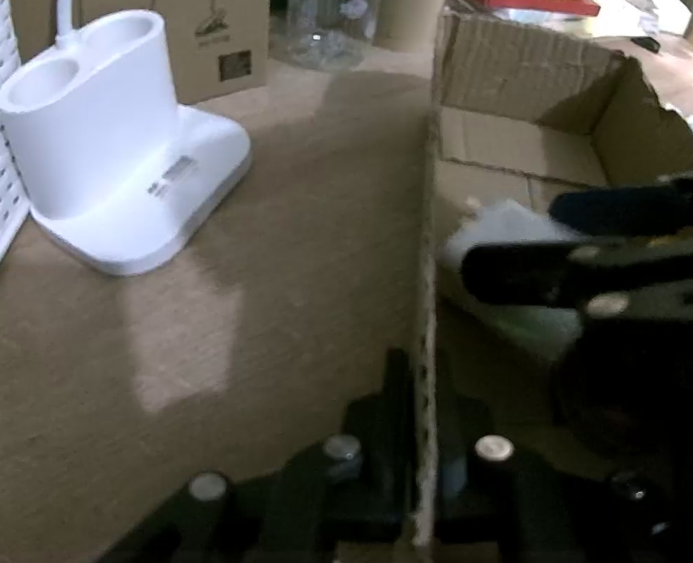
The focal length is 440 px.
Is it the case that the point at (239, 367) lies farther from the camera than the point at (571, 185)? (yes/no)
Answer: No
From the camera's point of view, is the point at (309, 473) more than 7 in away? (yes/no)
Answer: No
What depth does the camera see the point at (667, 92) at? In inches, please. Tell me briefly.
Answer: It's about 12.6 in away.
